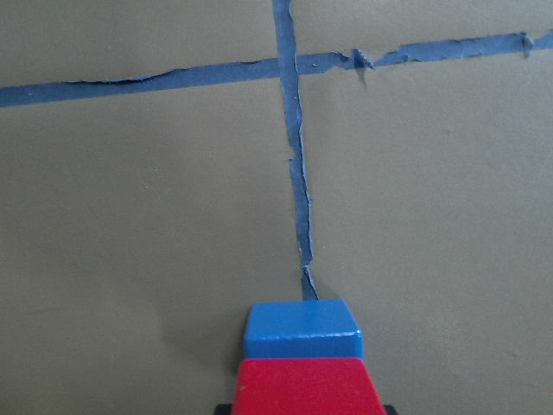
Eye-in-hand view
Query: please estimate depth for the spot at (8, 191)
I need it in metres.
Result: 0.211 m.
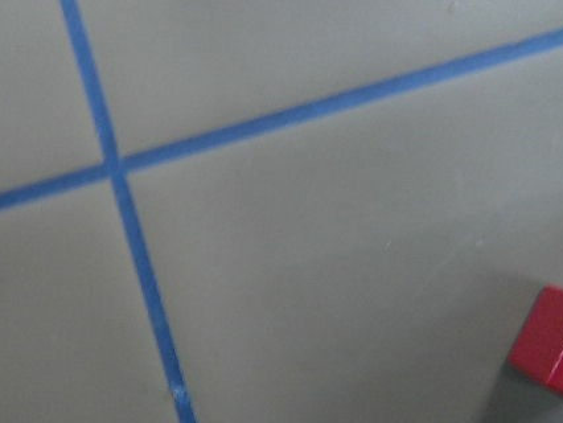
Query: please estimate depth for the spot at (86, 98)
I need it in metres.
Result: 0.344 m.
